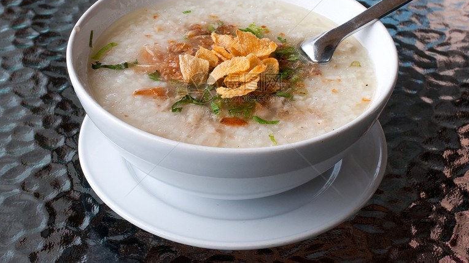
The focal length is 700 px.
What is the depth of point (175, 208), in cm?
32.5
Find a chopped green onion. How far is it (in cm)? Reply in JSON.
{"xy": [184, 102], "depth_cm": 35.6}
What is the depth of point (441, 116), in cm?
39.5
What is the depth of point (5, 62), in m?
0.42
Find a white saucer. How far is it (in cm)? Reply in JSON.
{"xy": [233, 214], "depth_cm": 32.3}
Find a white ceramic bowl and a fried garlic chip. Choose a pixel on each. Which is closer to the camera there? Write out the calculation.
White ceramic bowl: pixel (211, 159), depth ~ 29.2 cm
Fried garlic chip: pixel (239, 89), depth ~ 34.7 cm
Compare the depths: 29.2 < 34.7
Closer to the camera: white ceramic bowl
